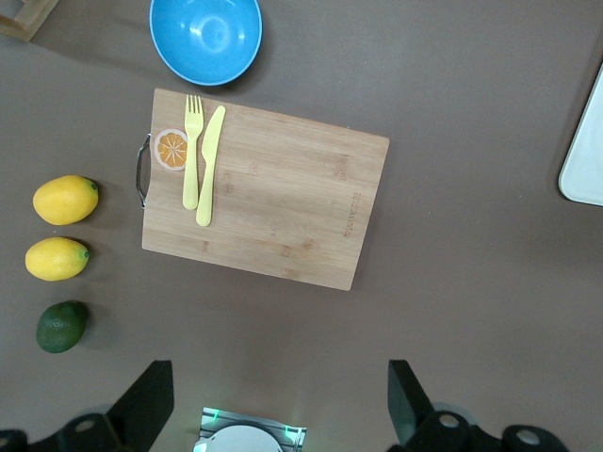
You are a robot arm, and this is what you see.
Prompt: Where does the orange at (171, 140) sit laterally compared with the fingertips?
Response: 177 mm left

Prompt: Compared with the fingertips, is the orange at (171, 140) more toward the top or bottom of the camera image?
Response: top

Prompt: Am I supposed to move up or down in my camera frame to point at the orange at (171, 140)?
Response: up

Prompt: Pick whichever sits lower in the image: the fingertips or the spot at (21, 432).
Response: the spot at (21, 432)

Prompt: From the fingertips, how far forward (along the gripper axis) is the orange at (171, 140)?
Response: 360 mm

